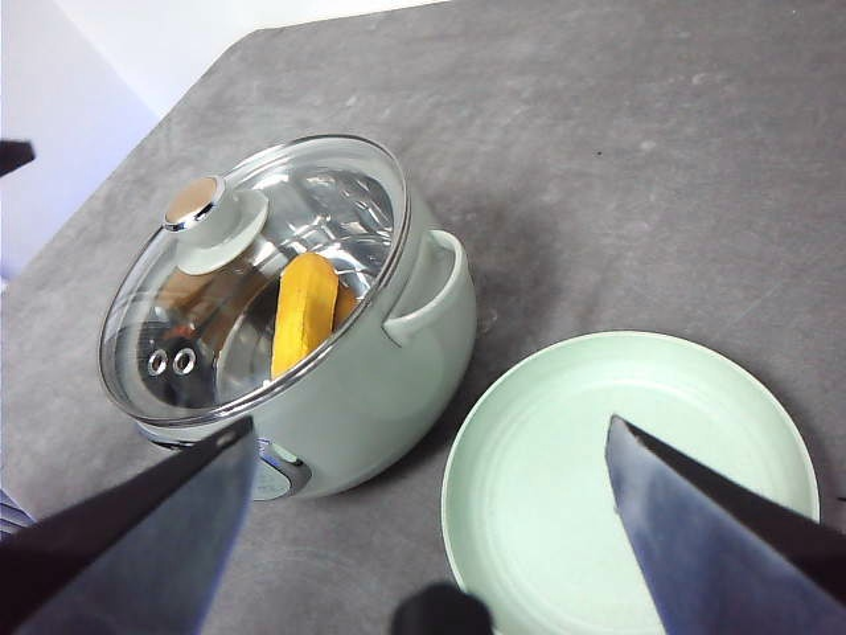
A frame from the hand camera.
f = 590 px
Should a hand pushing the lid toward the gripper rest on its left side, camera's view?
Yes

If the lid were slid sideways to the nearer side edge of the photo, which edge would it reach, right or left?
Left

